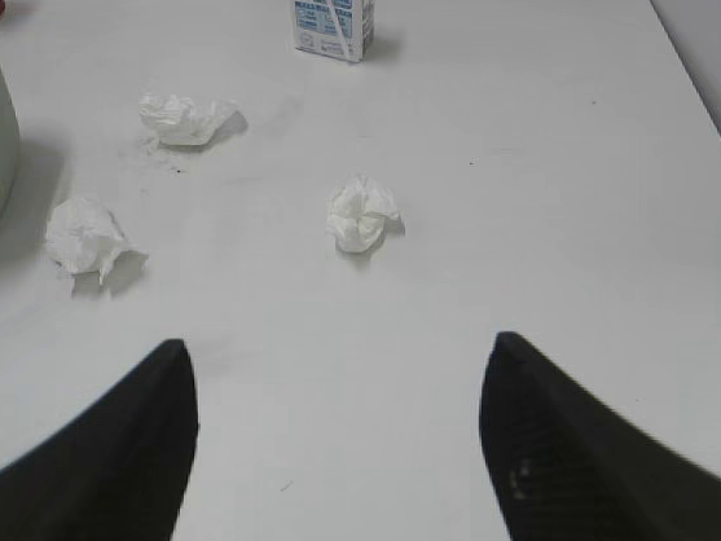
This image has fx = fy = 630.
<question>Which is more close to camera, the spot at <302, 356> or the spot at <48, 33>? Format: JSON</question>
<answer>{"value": "spot at <302, 356>"}</answer>
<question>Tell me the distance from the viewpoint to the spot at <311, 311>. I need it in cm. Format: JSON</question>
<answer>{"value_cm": 40.3}</answer>
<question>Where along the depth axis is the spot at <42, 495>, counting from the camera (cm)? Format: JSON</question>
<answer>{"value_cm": 7.2}</answer>
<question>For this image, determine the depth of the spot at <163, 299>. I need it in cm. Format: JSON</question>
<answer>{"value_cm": 41.0}</answer>
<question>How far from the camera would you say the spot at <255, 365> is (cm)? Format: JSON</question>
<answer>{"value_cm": 38.0}</answer>
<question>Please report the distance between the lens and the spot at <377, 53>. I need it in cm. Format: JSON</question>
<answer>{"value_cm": 56.7}</answer>
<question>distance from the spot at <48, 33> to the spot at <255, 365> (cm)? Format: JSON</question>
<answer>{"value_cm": 42.6}</answer>
